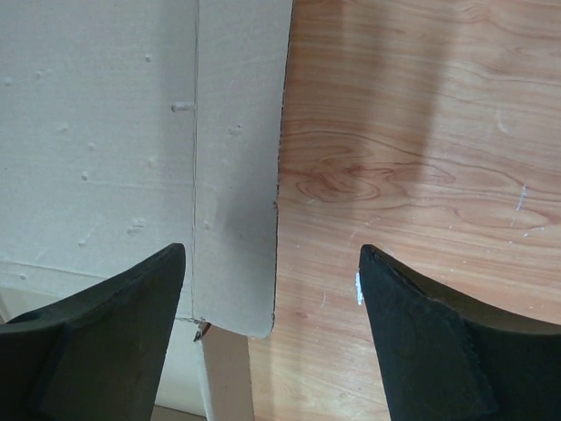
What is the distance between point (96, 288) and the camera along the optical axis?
3.66 inches

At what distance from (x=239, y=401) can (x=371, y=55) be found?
257 mm

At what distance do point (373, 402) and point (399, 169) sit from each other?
0.190 meters

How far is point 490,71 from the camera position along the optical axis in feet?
0.513

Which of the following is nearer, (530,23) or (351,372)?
(530,23)

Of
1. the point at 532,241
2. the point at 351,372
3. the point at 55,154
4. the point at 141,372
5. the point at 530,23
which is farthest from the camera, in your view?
the point at 351,372

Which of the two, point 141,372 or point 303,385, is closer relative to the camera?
point 141,372

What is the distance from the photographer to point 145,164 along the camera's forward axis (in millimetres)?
194

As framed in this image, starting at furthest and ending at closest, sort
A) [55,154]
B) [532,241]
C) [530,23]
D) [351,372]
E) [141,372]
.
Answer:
[351,372] → [55,154] → [532,241] → [530,23] → [141,372]

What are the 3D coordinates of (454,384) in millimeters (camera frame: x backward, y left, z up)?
(-72, -35, -35)

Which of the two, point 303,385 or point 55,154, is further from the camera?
point 303,385

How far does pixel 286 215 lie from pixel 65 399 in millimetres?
158

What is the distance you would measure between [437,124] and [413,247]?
0.071 m

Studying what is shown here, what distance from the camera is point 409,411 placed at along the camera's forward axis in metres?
0.097

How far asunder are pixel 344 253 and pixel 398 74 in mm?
106

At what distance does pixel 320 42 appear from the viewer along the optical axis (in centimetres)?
16.7

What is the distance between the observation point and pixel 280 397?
29.8 cm

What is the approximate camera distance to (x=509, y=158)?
0.560 feet

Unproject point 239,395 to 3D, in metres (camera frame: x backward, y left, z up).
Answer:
(-0.270, 0.032, -0.141)

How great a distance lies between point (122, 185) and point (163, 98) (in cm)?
5.5

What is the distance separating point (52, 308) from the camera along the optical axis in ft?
0.259

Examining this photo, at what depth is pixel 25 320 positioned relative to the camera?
0.073 m

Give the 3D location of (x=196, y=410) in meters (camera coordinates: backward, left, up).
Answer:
(-0.338, 0.081, -0.192)
